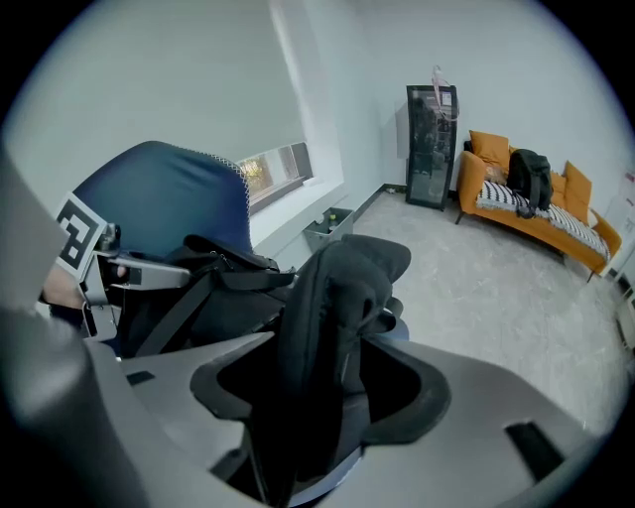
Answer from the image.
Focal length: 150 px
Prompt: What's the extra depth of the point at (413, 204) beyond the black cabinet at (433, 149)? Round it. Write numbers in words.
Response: Sixteen inches.

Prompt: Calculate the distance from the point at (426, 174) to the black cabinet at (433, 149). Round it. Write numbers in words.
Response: Eight inches.

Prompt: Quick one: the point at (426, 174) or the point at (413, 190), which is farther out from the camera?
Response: The point at (413, 190).

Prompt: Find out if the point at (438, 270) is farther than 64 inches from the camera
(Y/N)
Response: N.

